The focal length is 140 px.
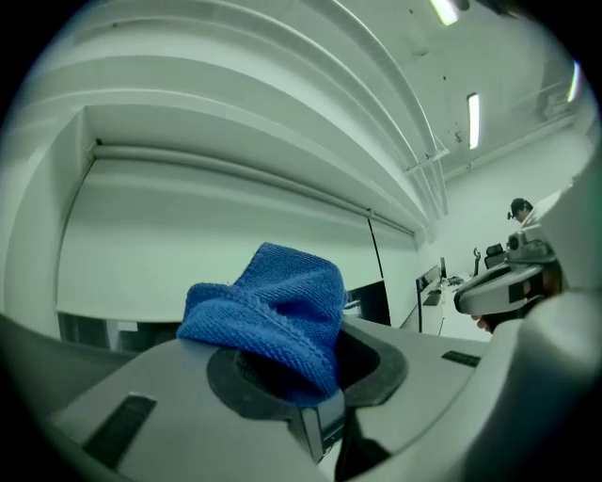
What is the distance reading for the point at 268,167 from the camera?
626 millimetres

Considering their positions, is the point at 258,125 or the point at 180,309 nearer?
the point at 180,309

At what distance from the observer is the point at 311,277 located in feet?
0.283

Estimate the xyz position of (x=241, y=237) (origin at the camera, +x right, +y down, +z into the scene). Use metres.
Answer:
(-0.233, -0.017, 0.514)

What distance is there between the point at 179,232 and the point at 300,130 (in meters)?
0.713

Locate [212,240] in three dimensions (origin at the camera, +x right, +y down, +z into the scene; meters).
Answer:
(-0.316, -0.005, 0.447)

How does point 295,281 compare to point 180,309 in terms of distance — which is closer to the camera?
point 295,281

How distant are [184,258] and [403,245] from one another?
7.017 feet

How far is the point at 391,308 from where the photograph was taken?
3.413 feet

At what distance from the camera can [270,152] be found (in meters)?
0.551

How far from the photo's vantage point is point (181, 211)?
0.403 meters

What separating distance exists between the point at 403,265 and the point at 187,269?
188.4 centimetres

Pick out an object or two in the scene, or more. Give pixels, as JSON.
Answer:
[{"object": "cloth", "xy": [274, 311]}]

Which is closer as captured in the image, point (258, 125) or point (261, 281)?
point (261, 281)

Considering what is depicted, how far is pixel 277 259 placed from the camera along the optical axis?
0.092m

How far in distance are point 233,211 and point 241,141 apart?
28.4cm

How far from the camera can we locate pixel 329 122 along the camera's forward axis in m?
0.610

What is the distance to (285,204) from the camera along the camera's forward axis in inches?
27.22
